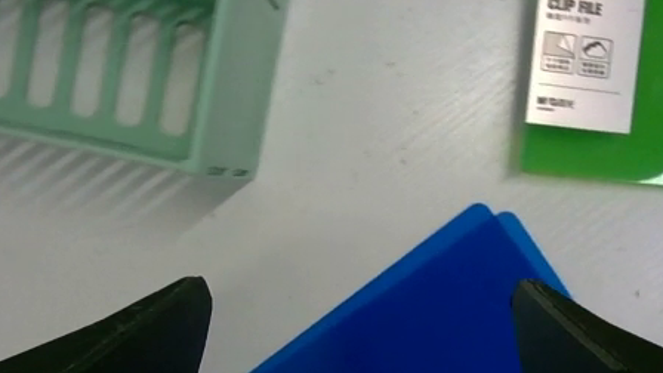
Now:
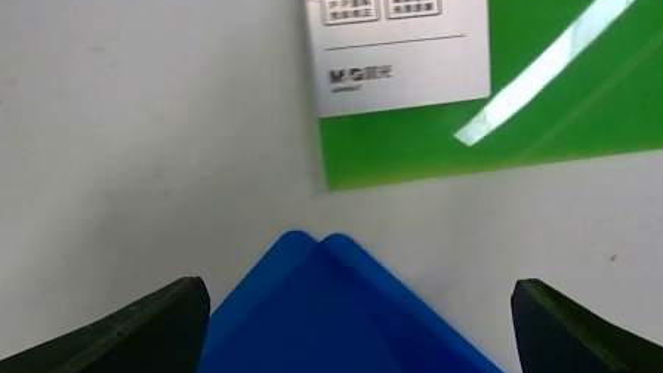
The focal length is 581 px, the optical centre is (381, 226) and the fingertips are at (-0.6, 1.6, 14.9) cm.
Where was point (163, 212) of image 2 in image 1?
[396, 173]
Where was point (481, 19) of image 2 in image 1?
[631, 86]
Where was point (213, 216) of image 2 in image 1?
[428, 183]
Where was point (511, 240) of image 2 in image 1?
[627, 240]
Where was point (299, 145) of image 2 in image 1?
[500, 145]
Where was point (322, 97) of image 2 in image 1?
[530, 110]
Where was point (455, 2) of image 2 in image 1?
[617, 73]
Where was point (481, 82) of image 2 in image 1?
[625, 123]
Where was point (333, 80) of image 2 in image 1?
[539, 102]
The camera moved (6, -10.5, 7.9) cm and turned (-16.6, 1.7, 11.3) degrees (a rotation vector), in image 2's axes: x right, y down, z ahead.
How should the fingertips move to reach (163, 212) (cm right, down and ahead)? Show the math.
In image 1: (396, 173)
Lens distortion: small
Without the rotation = (396, 173) rotated by (16.6, -1.7, -11.3) degrees = (350, -6)
Parallax in y = -6 - 212 = -218 px
Pixels from centre = -6 - 226 = -232 px
Depth = (focal length × move down - pixels from centre × move ahead) / parallax = (581 × (-10.5) - (-232) × 7.9) / (-218) = (-6100.5 - (-1832.8)) / (-218) = -4267.7 / (-218) = 19.6 cm
Right of the camera = (x - centre x) × depth / focal length = (163 - 381) × 19.6 / 581 = -7.4 cm
Down from the camera = (y - centre y) × depth / focal length = (212 - 226) × 19.6 / 581 = -0.5 cm
From the fingertips = (right, down, depth) - fingertips = (-7.4, -0.5, 19.6) - (-0.6, 1.6, 14.9) = (-6.8, -2.1, 4.7) cm
Between the fingers? no
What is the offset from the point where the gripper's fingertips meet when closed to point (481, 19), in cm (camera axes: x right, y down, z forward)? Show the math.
In image 1: (631, 86)
Lens distortion: small
Without the rotation = (631, 86) rotated by (16.6, -1.7, -11.3) degrees = (589, -161)
Parallax in y = -161 - 19 = -180 px
Pixels from centre = -161 - 226 = -387 px
Depth = (focal length × move down - pixels from centre × move ahead) / parallax = (581 × (-10.5) - (-387) × 7.9) / (-180) = (-6100.5 - (-3057.3)) / (-180) = -3043.2 / (-180) = 16.9 cm
Right of the camera = (x - centre x) × depth / focal length = (481 - 381) × 16.9 / 581 = 2.9 cm
Down from the camera = (y - centre y) × depth / focal length = (19 - 226) × 16.9 / 581 = -6.0 cm
From the fingertips = (right, down, depth) - fingertips = (2.9, -6.0, 16.9) - (-0.6, 1.6, 14.9) = (3.5, -7.6, 2.0) cm
Between the fingers? no
